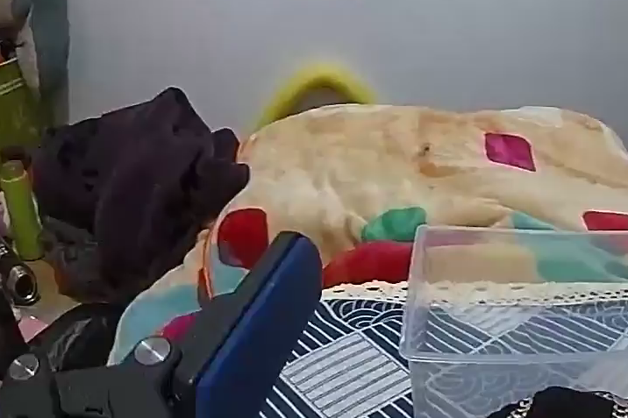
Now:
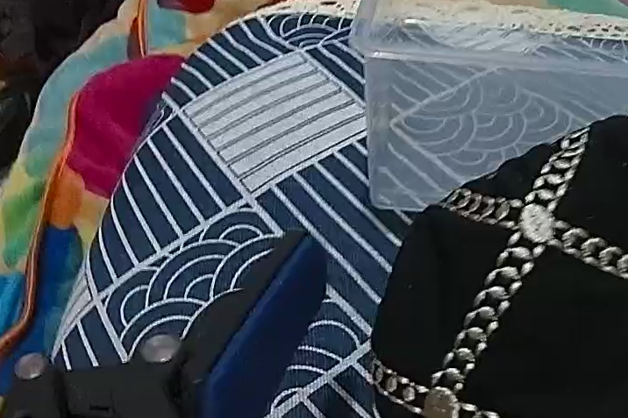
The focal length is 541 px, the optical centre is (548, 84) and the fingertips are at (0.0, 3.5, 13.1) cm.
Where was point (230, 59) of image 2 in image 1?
[308, 336]
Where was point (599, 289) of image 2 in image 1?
out of view
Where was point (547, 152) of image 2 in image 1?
[510, 409]
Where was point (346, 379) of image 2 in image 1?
out of view
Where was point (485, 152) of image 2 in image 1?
[490, 399]
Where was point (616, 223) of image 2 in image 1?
out of view
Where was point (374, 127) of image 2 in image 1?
[416, 387]
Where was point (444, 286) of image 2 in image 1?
out of view
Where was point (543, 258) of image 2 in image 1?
out of view
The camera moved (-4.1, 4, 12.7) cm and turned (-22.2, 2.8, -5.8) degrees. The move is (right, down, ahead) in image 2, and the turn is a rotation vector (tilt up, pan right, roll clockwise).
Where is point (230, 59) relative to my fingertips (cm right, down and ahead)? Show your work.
Same point in image 1: (308, 336)
Lens distortion: too large to triangulate
Estimated depth ≈ 24.9 cm
Right of the camera ≈ -16.7 cm
Down from the camera ≈ -1.3 cm
From the fingertips = (right, down, depth) − fingertips = (-16.7, -1.3, 24.9) − (0.0, 3.5, 13.1) = (-16.7, -4.8, 11.8) cm
Would closing now pinch that exact spot? no
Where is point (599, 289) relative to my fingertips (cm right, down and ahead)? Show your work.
Same point in image 1: out of view, so can't triangulate
Estimated depth ≈ 11.5 cm
Right of the camera ≈ 1.2 cm
Down from the camera ≈ 4.6 cm
From the fingertips = (right, down, depth) − fingertips = (1.2, 4.6, 11.5) − (0.0, 3.5, 13.1) = (1.2, 1.1, -1.6) cm
Would closing now pinch that exact spot? yes
